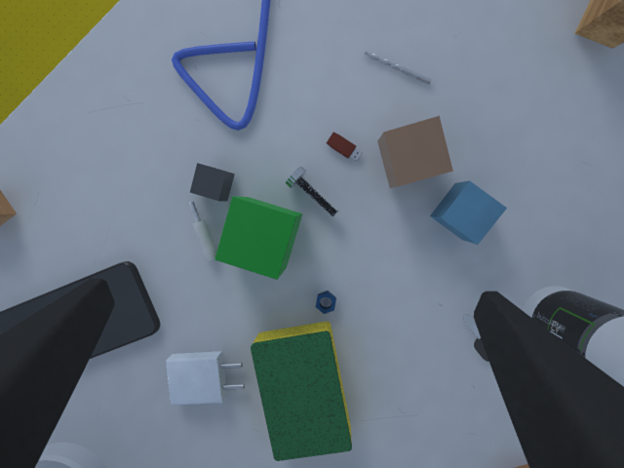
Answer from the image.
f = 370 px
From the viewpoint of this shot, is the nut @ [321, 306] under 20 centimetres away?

Nope.

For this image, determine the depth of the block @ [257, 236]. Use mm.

263 millimetres.

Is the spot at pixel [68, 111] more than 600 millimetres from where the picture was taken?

Nope.

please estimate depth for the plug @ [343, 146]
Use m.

0.295 metres.

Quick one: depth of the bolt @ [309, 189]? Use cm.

29.4 centimetres.

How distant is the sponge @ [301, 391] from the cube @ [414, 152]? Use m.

0.202 metres.

